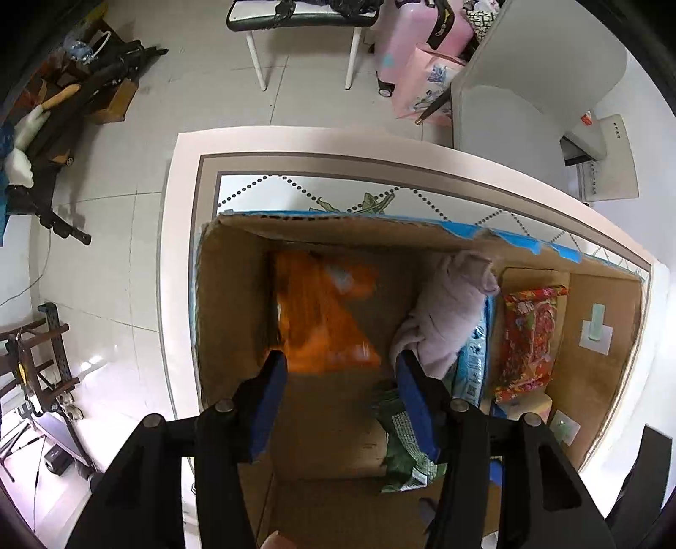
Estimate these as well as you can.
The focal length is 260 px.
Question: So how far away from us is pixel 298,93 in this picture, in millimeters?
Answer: Looks like 796 millimeters.

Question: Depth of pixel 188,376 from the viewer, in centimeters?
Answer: Around 20 centimeters.

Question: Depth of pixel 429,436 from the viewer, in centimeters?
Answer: Around 7 centimeters.

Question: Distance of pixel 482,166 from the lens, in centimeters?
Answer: That's 19 centimeters.

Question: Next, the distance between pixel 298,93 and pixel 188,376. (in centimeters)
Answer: approx 103 centimeters

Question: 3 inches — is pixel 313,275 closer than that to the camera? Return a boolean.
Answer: False

